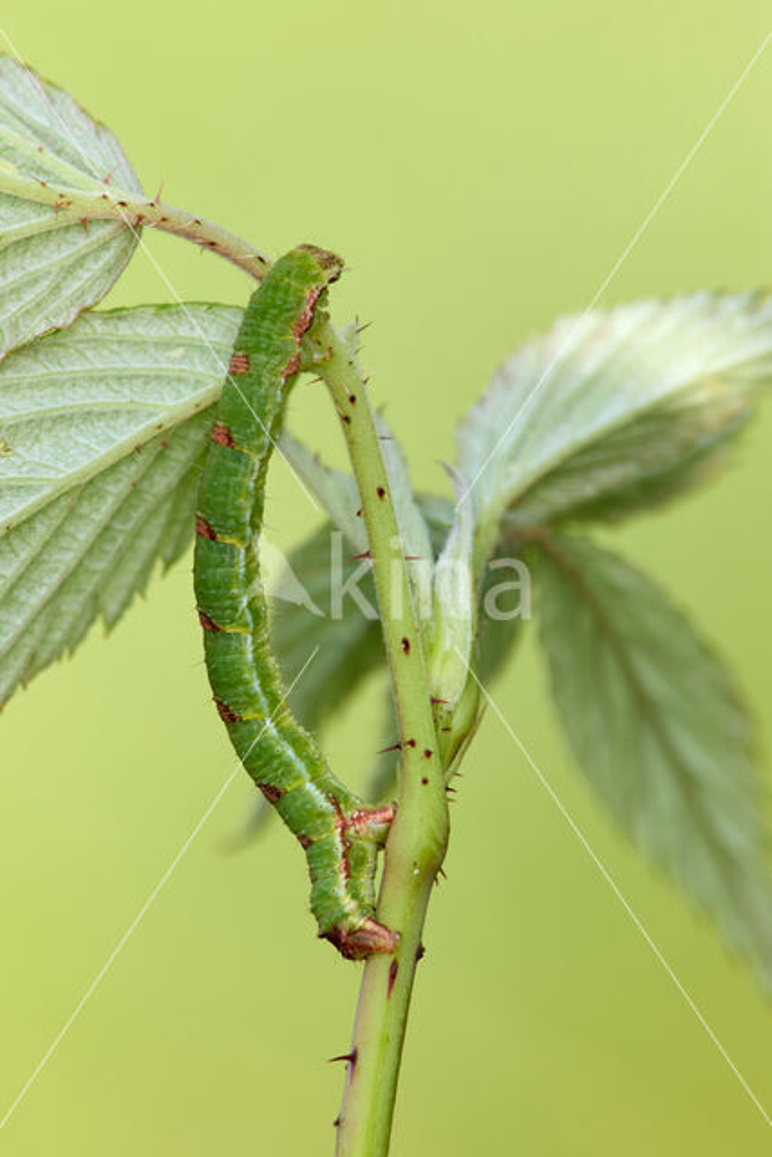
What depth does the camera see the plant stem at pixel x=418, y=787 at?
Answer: 7.4 cm
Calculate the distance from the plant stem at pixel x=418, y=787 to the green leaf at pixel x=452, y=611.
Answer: 0.9 cm
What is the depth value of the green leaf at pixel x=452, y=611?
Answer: 7.8 cm
